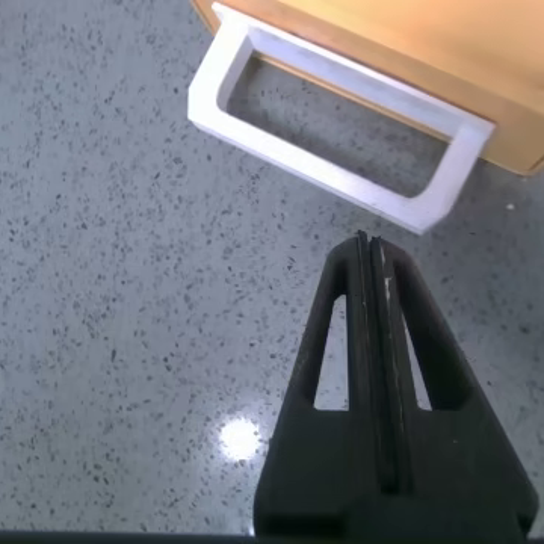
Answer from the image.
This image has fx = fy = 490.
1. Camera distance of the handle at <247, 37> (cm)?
Around 25.0 centimetres.
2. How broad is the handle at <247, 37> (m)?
0.058 metres or so.
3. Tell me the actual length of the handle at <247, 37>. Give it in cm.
About 14.5 centimetres, I think.
